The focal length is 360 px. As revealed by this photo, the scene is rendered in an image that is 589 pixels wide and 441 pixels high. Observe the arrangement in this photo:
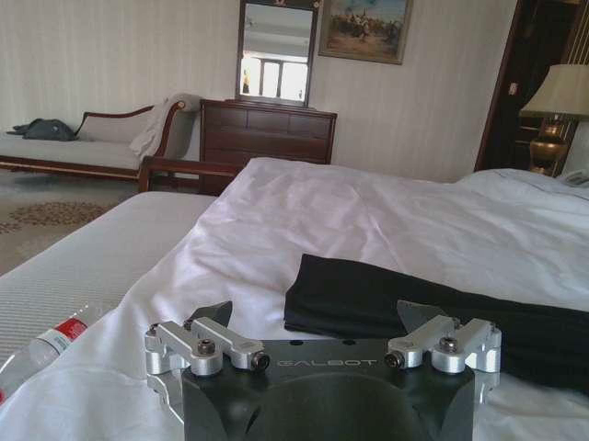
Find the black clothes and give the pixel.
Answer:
(415, 299)

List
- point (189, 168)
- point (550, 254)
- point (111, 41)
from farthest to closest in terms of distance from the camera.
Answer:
point (111, 41)
point (189, 168)
point (550, 254)

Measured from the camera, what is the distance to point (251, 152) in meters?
3.18

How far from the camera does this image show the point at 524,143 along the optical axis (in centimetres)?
348.0

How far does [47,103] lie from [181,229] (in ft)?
10.40

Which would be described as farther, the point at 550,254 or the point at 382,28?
the point at 382,28

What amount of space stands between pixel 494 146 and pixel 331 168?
2.69m

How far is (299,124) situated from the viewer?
10.258 feet

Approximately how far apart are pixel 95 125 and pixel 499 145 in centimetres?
388.5

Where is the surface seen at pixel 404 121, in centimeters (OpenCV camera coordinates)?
(107.5, -103.2, 360.0)

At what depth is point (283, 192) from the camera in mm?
1126

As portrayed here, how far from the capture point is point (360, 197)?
1108 millimetres

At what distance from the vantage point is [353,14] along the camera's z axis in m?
3.28

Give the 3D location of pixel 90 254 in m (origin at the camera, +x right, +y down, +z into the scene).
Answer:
(-0.546, 0.076, 0.961)

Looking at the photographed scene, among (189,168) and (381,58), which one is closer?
(189,168)

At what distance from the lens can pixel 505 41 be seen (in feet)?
11.16

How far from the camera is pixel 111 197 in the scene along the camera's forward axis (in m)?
3.05

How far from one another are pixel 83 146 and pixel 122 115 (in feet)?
1.86
